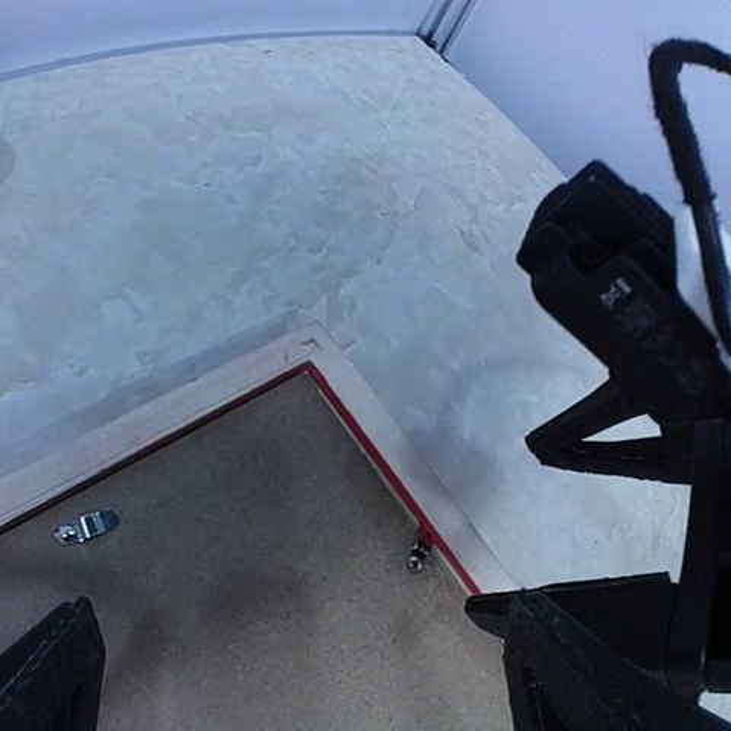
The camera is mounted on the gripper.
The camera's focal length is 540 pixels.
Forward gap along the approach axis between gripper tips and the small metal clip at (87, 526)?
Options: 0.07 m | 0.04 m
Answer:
0.07 m
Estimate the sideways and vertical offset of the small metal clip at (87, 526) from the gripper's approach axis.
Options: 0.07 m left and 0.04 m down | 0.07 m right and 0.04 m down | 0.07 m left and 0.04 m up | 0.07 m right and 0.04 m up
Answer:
0.07 m left and 0.04 m down
